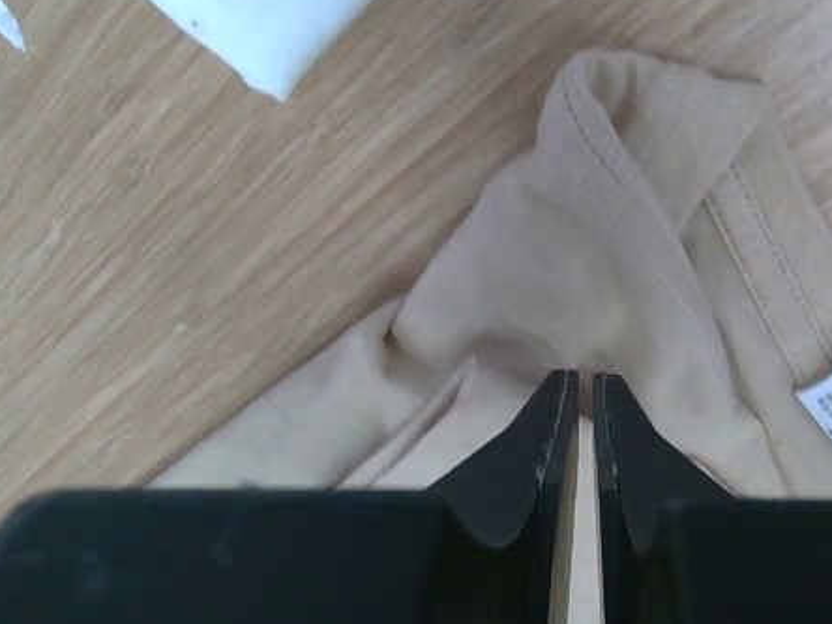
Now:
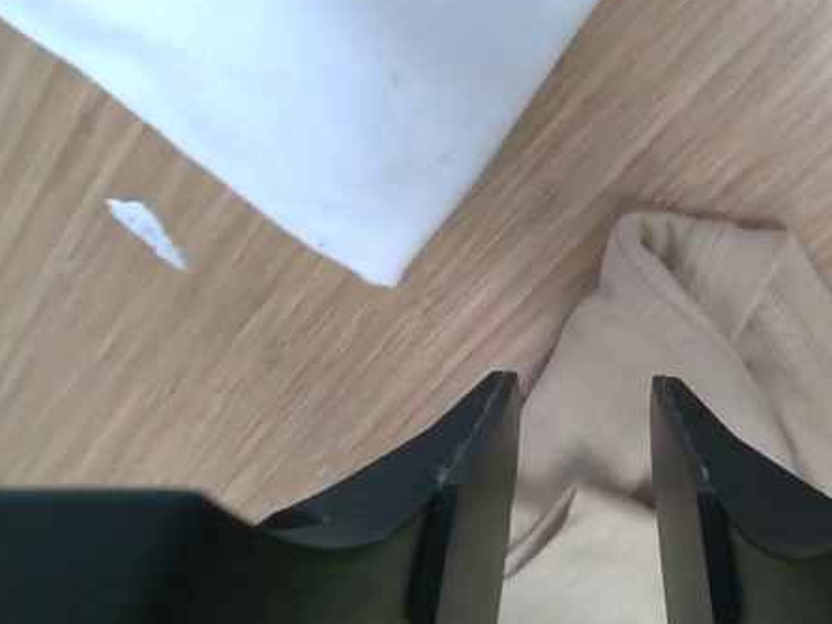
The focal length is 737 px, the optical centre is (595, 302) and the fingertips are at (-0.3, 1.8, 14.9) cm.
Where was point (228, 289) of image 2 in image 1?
[79, 83]
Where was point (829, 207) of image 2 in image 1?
[816, 63]
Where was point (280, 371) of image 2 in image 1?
[137, 197]
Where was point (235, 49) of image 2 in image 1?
out of view
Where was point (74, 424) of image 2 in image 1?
out of view
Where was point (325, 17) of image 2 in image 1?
out of view
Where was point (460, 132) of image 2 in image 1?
out of view
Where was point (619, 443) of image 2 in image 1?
[531, 325]
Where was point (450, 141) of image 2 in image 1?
out of view
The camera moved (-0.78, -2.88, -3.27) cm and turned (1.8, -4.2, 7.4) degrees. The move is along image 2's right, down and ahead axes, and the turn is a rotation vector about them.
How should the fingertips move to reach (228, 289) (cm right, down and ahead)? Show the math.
Same point in image 1: (79, 83)
Lens distortion: small
Without the rotation = (79, 83) rotated by (-1.8, 4.2, -7.4) degrees = (138, 179)
Parallax in y = 179 - 289 = -110 px
Pixels from centre = 179 - 302 = -123 px
Depth = (focal length · move down - pixels from centre · move ahead) / parallax = (737 · (-2.88) - (-123) · (-3.27)) / (-110) = (-2122.56 - 402.21) / (-110) = -2524.77 / (-110) = 23.0 cm
Right of the camera = (x - centre x) · depth / focal length = (228 - 595) · 23.0 / 737 = -11.5 cm
Down from the camera = (y - centre y) · depth / focal length = (289 - 302) · 23.0 / 737 = -0.4 cm
From the fingertips = (right, down, depth) - fingertips = (-11.5, -0.4, 23.0) - (-0.3, 1.8, 14.9) = (-11.2, -2.2, 8.1) cm
Between the fingers? no
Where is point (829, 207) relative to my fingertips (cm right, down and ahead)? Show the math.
Same point in image 1: (816, 63)
Lens distortion: small
Without the rotation = (816, 63) rotated by (-1.8, 4.2, -7.4) degrees = (842, 53)
Parallax in y = 53 - 207 = -154 px
Pixels from centre = 53 - 302 = -249 px
Depth = (focal length · move down - pixels from centre · move ahead) / parallax = (737 · (-2.88) - (-249) · (-3.27)) / (-154) = (-2122.56 - 814.23) / (-154) = -2936.79 / (-154) = 19.1 cm
Right of the camera = (x - centre x) · depth / focal length = (829 - 595) · 19.1 / 737 = 6.1 cm
Down from the camera = (y - centre y) · depth / focal length = (207 - 302) · 19.1 / 737 = -2.5 cm
From the fingertips = (right, down, depth) - fingertips = (6.1, -2.5, 19.1) - (-0.3, 1.8, 14.9) = (6.4, -4.3, 4.2) cm
Between the fingers? no
